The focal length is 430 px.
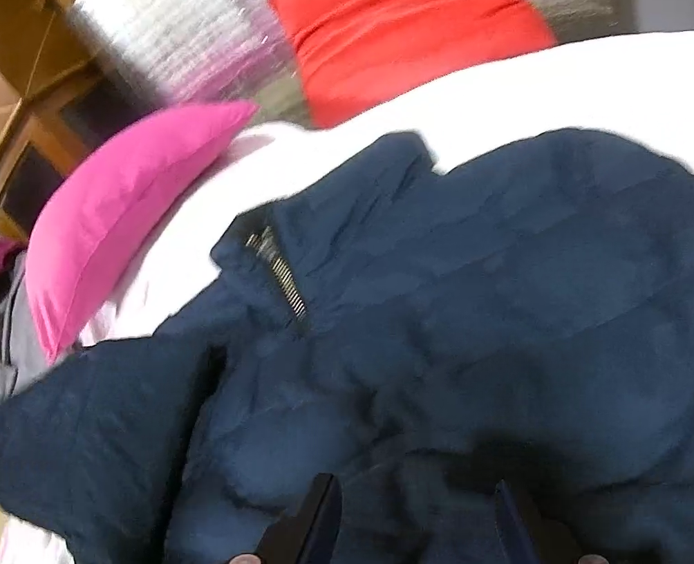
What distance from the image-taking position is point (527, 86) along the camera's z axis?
32.9 cm

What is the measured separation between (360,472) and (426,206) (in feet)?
0.439

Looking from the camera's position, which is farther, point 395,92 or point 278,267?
point 395,92

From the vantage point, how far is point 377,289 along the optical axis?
0.669 feet

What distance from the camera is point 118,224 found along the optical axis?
459 millimetres

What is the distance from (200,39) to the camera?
0.771 metres

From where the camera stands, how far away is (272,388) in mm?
204

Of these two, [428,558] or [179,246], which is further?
[179,246]

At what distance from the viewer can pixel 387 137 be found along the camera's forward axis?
0.261m

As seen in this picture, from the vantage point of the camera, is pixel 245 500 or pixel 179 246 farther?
pixel 179 246

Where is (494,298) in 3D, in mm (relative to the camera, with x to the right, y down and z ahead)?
(57, 5, 159)

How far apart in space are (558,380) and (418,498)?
0.062 meters

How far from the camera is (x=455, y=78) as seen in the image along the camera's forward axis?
1.420ft

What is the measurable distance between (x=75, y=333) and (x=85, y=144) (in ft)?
1.745

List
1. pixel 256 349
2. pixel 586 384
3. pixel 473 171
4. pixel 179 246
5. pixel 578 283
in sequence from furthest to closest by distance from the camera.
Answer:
pixel 179 246 > pixel 256 349 > pixel 473 171 > pixel 578 283 > pixel 586 384

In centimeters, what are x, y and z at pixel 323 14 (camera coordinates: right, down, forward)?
(-5.9, -47.2, 63.7)

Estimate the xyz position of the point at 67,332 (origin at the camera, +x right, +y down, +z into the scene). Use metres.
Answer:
(-0.358, 0.042, 0.455)

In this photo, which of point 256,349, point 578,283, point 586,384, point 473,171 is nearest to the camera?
point 586,384

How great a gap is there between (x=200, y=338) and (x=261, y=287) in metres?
0.055

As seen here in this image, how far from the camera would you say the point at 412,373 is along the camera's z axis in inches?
6.35

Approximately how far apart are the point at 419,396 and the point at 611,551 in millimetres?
88

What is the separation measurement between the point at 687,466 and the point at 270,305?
0.222 meters

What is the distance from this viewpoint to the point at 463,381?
145mm
